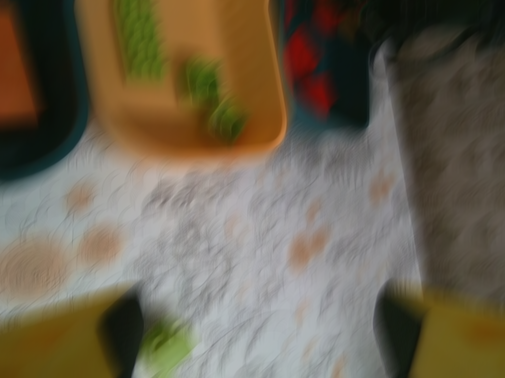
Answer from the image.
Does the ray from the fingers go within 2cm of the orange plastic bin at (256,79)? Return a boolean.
False
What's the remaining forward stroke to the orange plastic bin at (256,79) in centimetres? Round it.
24
